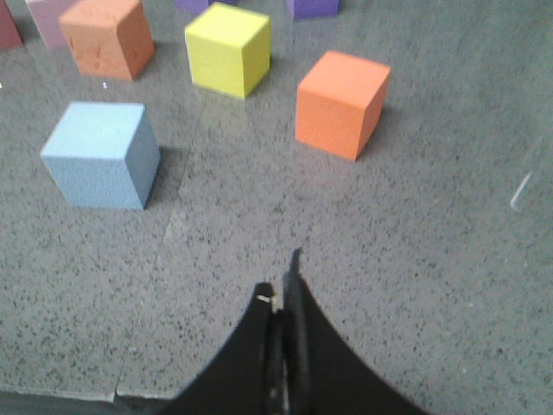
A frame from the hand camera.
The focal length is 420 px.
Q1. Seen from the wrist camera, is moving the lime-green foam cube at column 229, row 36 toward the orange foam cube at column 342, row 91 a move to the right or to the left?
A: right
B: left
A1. A

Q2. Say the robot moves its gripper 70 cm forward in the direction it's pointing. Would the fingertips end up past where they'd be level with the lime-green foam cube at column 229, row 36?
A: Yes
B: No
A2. A

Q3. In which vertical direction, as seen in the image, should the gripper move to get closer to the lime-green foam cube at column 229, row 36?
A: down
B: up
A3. B

